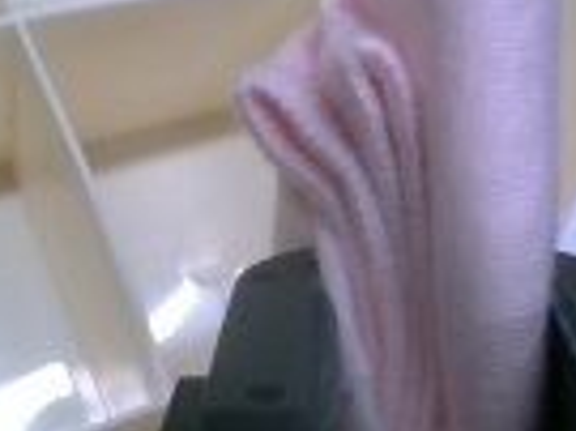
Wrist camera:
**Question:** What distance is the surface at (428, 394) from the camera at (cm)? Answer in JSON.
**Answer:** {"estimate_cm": 9.0}

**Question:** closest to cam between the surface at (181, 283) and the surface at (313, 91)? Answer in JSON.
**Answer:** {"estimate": "surface at (313, 91)"}

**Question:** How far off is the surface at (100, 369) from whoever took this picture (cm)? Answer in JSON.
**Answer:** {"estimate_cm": 16.9}

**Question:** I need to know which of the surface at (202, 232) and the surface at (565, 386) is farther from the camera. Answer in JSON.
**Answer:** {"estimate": "surface at (202, 232)"}

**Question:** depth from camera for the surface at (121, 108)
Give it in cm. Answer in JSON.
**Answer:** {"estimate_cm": 18.4}

